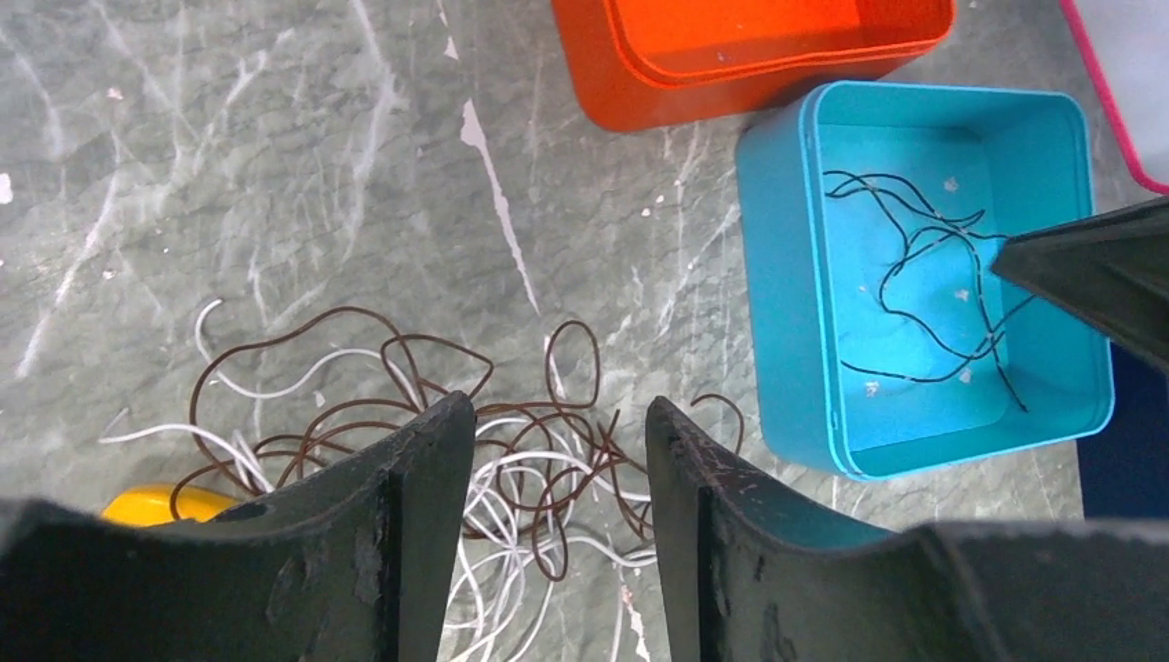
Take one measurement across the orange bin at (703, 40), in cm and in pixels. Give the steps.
Actual span ≈ 16.9 cm
Edge pixels: (568, 65), (900, 65)
Span in the image = 900 - 568 = 332 px
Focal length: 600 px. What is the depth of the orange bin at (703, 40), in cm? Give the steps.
Distance from the camera = focal length * actual span / span in the image = 600 * 16.9 / 332 = 30.5 cm
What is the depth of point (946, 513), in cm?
35.4
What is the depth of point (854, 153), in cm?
33.7
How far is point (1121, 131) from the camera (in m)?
0.370
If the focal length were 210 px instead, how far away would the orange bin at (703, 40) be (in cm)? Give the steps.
Distance from the camera = focal length * actual span / span in the image = 210 * 16.9 / 332 = 10.7 cm
